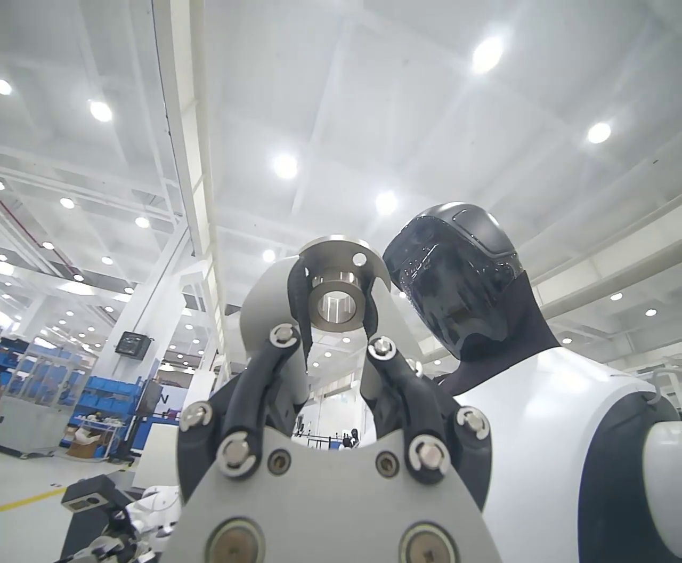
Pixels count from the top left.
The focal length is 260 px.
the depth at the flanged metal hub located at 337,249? Around 0.13 m.
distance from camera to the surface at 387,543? About 0.05 m from the camera.
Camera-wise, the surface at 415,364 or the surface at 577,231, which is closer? Going with the surface at 415,364.
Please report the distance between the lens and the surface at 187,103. Its depth is about 3.69 m.
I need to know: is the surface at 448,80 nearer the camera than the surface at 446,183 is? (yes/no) Yes
